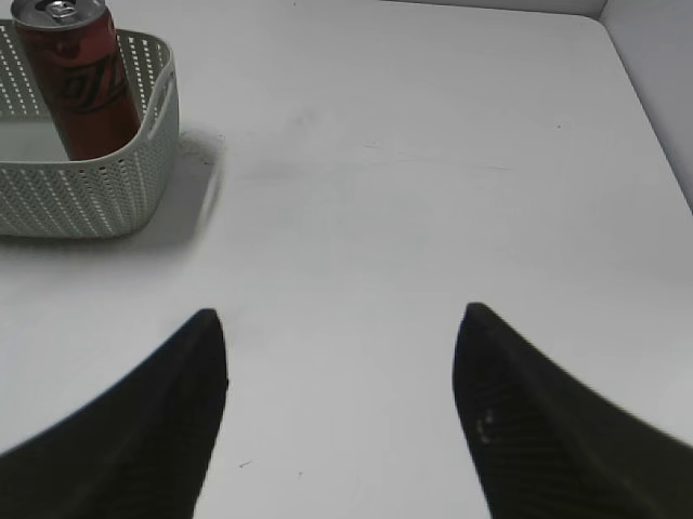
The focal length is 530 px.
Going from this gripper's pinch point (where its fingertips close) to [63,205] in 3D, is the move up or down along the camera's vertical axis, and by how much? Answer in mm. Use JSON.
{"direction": "up", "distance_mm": 47}

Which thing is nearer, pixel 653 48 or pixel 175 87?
pixel 175 87

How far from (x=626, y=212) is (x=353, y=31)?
335mm

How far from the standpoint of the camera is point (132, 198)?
351 millimetres

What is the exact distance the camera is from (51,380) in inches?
12.63

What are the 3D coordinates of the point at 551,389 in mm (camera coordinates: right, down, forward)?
(32, 24, 84)

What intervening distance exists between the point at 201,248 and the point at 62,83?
5.36 inches

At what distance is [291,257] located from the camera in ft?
1.265

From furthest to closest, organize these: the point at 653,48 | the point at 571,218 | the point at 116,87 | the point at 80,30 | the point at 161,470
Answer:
the point at 653,48 > the point at 571,218 > the point at 116,87 > the point at 80,30 > the point at 161,470

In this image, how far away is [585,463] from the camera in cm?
6.5

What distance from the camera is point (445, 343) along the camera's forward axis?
0.349 metres

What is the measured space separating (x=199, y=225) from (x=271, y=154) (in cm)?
9.4

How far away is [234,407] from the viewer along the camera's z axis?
315 mm

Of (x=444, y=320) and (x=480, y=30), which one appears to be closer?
(x=444, y=320)

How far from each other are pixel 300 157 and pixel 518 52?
0.284 metres

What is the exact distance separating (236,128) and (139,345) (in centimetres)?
21.6

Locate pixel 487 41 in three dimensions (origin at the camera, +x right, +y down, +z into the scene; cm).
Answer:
(15.1, -21.6, 58.1)

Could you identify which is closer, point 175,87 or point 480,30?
point 175,87

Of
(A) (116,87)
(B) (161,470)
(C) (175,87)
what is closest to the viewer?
(B) (161,470)

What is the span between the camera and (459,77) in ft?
1.765

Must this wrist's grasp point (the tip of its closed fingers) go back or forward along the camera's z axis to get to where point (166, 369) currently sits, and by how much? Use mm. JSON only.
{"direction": "back", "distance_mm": 30}

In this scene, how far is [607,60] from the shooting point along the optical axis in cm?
57.0

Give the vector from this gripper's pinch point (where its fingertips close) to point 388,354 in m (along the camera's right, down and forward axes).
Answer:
(0.026, 0.048, 0.221)

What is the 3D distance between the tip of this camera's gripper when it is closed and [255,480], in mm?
207

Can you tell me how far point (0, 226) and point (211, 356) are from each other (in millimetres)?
327

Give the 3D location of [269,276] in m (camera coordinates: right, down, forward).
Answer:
(-0.056, 0.026, 0.375)

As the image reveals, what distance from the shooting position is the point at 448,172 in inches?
17.72
